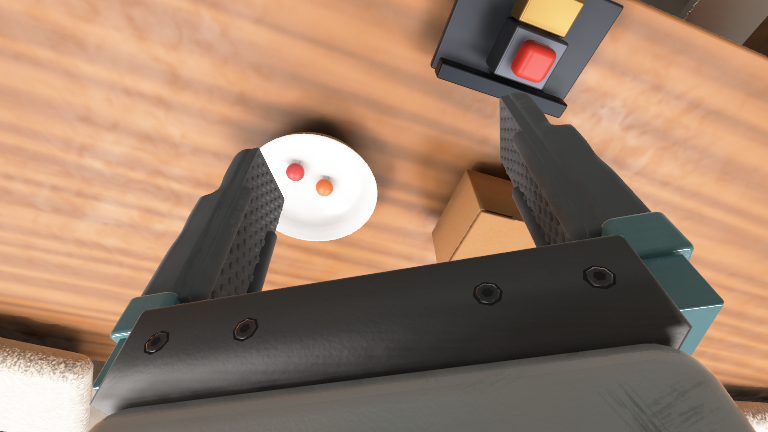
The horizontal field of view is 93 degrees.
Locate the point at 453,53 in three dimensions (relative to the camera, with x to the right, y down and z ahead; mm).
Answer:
(77, -180, 407)

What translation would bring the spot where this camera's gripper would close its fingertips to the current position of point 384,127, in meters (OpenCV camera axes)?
(0.002, -0.094, 0.346)

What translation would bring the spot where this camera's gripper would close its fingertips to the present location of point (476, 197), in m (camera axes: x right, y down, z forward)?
(0.119, 0.003, 0.317)

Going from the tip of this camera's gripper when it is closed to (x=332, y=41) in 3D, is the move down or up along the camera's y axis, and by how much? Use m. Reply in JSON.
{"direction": "up", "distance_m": 0.177}

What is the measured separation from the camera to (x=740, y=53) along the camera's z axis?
445 mm

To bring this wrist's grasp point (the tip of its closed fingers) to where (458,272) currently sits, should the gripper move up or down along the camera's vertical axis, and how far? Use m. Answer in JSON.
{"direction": "down", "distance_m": 0.036}

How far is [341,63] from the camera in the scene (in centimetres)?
44.3

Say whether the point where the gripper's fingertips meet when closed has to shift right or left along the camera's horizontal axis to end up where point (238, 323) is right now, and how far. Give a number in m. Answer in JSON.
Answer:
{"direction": "left", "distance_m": 0.026}

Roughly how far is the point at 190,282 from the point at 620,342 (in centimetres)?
9.4

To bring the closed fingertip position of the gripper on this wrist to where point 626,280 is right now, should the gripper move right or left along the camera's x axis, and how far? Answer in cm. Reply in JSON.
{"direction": "right", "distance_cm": 3.9}

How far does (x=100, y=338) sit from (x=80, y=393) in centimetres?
11.2

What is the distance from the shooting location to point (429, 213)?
59.6cm

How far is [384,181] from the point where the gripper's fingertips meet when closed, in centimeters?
40.3

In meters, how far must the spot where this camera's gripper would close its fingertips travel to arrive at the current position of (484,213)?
0.319

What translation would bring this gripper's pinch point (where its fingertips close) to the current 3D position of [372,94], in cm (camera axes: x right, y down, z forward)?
(-1.4, -12.9, 31.7)

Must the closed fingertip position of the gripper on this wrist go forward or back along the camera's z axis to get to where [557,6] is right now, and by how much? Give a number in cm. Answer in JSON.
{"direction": "forward", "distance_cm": 20.2}

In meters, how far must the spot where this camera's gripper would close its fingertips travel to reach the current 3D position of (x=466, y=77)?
0.296

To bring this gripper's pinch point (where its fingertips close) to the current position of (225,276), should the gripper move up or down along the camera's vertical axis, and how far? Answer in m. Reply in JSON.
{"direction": "down", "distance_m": 0.044}

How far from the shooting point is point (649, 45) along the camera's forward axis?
437mm

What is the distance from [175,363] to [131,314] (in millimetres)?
34
